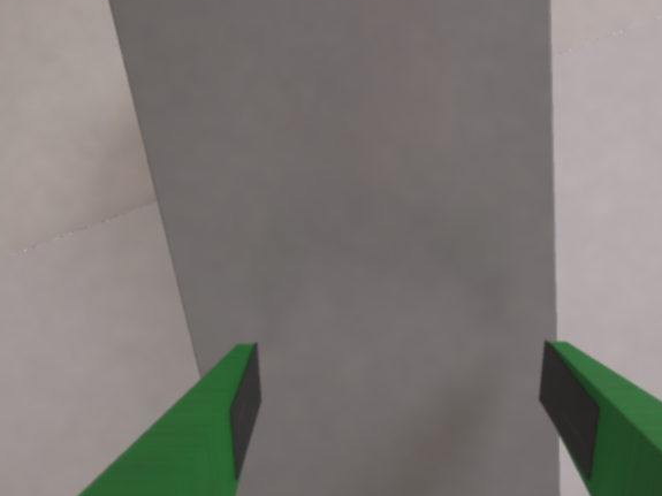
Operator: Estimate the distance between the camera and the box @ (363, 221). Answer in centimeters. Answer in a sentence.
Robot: It's 12.6 centimetres away.
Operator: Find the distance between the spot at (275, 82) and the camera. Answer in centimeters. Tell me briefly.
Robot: 11.7 centimetres.
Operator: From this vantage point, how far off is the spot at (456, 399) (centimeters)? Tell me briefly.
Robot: About 14.1 centimetres from the camera.
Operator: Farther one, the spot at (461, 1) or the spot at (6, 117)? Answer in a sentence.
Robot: The spot at (6, 117) is further away.
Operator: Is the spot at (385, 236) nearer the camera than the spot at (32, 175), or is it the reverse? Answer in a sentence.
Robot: It's the spot at (385, 236).
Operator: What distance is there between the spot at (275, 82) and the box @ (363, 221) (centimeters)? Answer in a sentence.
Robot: The distance is about 3.8 centimetres.
